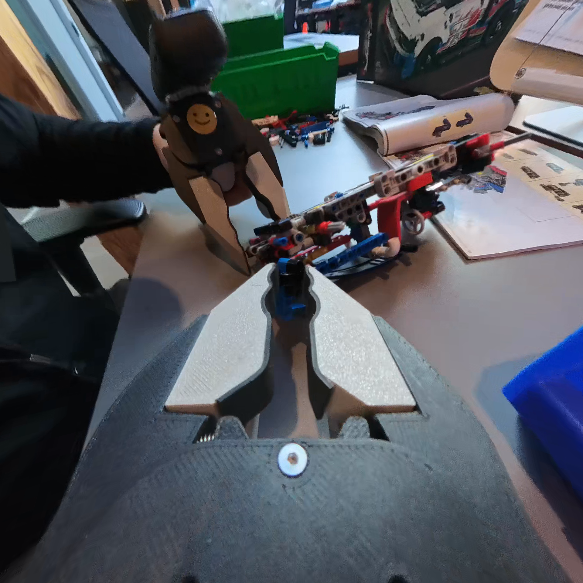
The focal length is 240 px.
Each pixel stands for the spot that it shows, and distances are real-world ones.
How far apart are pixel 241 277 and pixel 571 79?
17.50 inches

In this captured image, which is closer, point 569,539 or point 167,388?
point 167,388

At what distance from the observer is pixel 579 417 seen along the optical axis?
0.102 meters

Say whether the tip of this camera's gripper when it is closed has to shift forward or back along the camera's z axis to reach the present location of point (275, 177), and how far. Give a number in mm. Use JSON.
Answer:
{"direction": "forward", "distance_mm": 93}

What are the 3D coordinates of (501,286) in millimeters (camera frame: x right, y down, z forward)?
(177, -4, 207)

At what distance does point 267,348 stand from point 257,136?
23.4 centimetres

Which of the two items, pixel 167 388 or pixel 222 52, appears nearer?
pixel 167 388

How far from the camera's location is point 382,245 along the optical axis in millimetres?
192

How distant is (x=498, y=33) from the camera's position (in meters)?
0.412

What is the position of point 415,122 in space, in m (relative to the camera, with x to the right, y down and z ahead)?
(0.186, -0.252, 0.366)

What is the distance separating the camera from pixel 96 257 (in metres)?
1.562

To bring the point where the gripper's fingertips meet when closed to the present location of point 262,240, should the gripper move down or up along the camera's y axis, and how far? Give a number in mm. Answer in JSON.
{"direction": "up", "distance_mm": 28}

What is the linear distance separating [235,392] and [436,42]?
0.769 meters

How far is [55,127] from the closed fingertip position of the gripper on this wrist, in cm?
36.9

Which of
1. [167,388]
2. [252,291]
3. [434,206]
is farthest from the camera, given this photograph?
[434,206]

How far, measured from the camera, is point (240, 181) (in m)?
0.266

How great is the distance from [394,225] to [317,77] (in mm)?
537

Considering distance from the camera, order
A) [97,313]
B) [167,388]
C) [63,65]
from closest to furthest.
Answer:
[167,388] → [97,313] → [63,65]

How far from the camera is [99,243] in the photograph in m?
1.675

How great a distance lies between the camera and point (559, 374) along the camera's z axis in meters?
0.113

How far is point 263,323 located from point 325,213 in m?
0.119

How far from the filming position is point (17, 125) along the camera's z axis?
275mm

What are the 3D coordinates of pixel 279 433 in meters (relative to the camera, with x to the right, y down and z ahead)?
(-0.008, 0.092, 0.158)

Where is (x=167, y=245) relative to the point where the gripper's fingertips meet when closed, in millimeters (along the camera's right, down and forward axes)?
(-158, -45, 161)

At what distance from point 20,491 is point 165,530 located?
0.276m

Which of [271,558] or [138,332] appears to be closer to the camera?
[271,558]

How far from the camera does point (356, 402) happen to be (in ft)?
0.213
